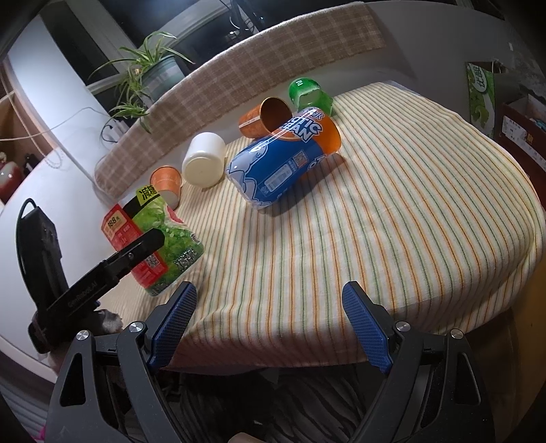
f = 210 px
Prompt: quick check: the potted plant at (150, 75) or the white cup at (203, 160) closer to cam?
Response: the white cup

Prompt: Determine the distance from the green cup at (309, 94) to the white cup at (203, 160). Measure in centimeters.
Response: 19.4 cm

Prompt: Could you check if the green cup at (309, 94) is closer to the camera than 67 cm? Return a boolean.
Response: true

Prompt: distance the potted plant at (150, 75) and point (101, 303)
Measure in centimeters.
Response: 60.3 cm

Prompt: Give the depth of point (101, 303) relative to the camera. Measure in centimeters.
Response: 31.7 cm

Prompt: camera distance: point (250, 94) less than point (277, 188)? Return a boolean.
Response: false

